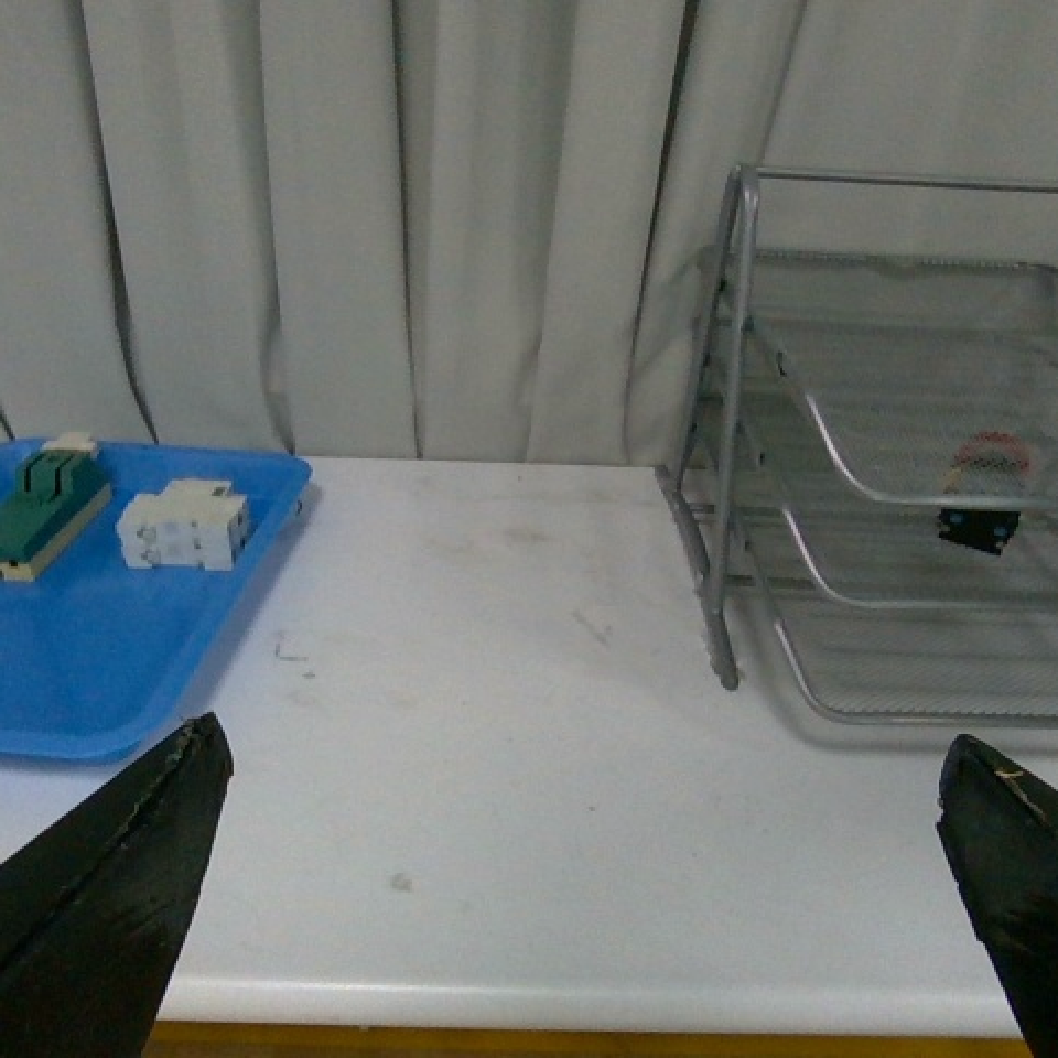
> Estimate where the button is relative to the camera in 3D, returning x, y, z in cm with axes x right, y down, z forward.
20.9, -1.9, 37.6
